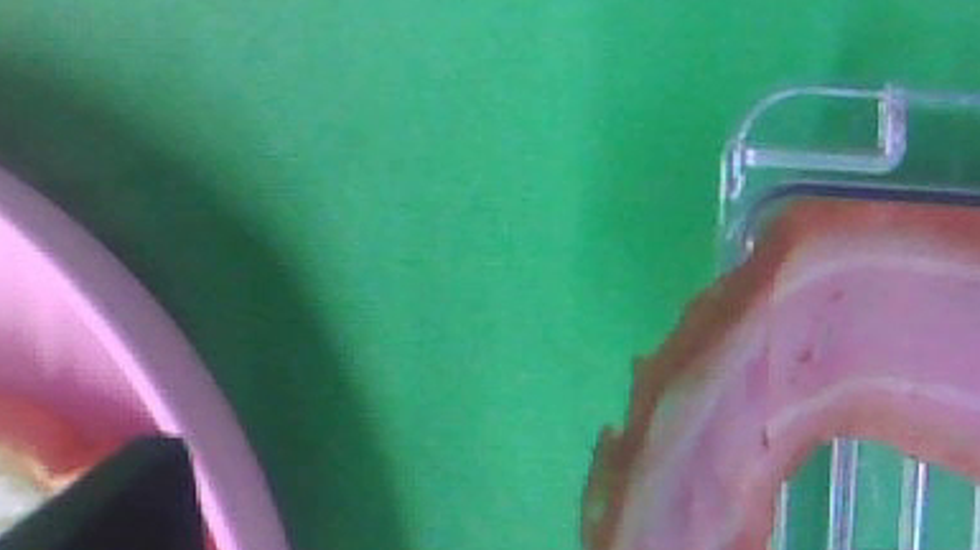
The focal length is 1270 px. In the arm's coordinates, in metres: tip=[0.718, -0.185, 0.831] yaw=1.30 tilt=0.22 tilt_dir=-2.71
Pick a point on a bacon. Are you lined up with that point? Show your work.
Bacon: pixel (930, 350)
Where the gripper would land: (627, 499)
Error right in the picture: about 0.036 m
Error up in the picture: about -0.008 m (measured in the arm's xy plane; from this camera angle, the point appears above the landing spot)
Picture right, in the arm's axes = (cos(yaw), sin(yaw)) = (cos(1.30), sin(1.30)) = (0.267, 0.964)
Picture up, in the arm's axes = (-sin(yaw), cos(yaw)) = (-0.964, 0.267)
Move = error right * picture right + error up * picture up = 0.036 * (0.267, 0.964) + (-0.008) * (-0.964, 0.267) = (0.017, 0.033) m
Goal = tip + move = (0.718, -0.185) + (0.017, 0.033) = (0.735, -0.152) m
Distance to move = sqrt(0.017^2 + 0.033^2) = 0.037 m
Lined up (within 0.02 m)? 0.037 >= 0.02, so no
